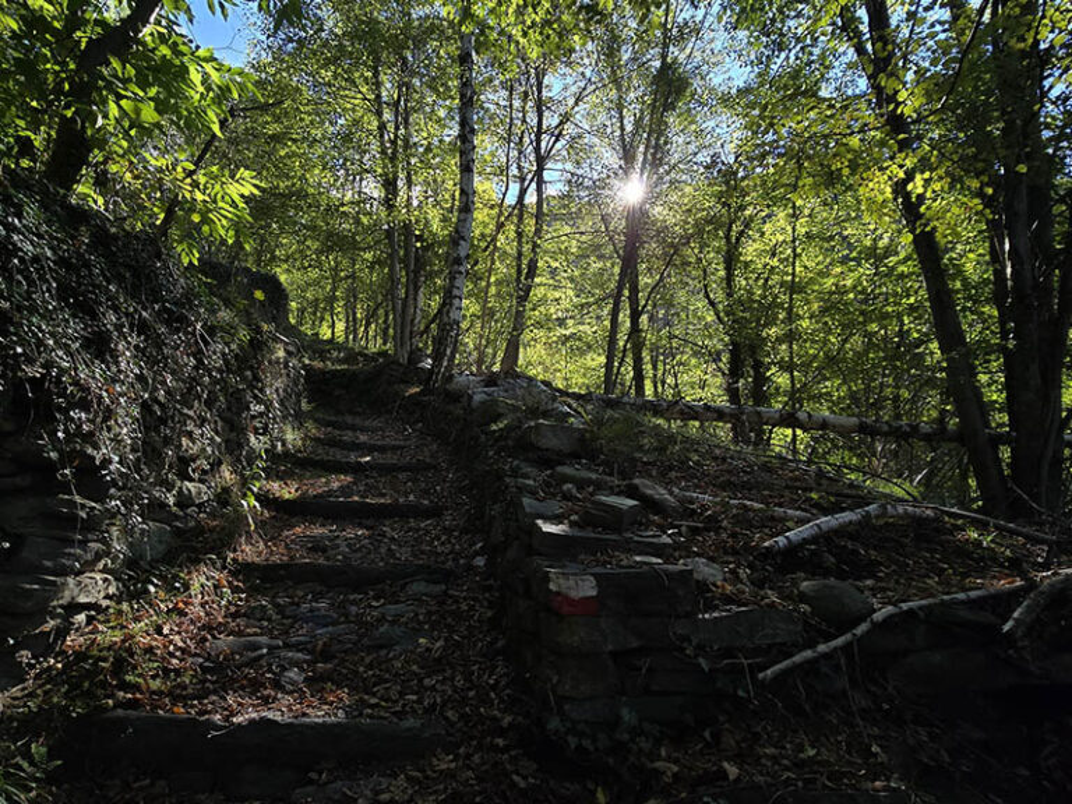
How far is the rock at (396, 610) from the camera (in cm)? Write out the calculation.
Endpoints: (377, 612), (416, 607)
Real size ~ 29.8 cm
Apparent size = sqrt((416 - 377)**2 + (612 - 607)**2) = 39 px
Focal length ~ 520 px
Distance = focal length * real size / apparent size = 520 * 29.8 / 39 = 397.3 cm
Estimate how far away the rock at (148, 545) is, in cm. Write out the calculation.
Endpoints: (130, 542), (173, 542)
Real size ~ 30.2 cm
Apparent size = 173 - 130 = 43 px
Distance = focal length * real size / apparent size = 520 * 30.2 / 43 = 365.2 cm
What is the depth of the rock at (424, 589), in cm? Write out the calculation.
Endpoints: (401, 589), (447, 589)
Real size ~ 38.0 cm
Apparent size = 447 - 401 = 46 px
Distance = focal length * real size / apparent size = 520 * 38.0 / 46 = 429.6 cm
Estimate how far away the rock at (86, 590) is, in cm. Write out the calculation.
Endpoints: (62, 589), (117, 588)
Real size ~ 31.7 cm
Apparent size = sqrt((117 - 62)**2 + (589 - 588)**2) = 55 px
Distance = focal length * real size / apparent size = 520 * 31.7 / 55 = 299.7 cm
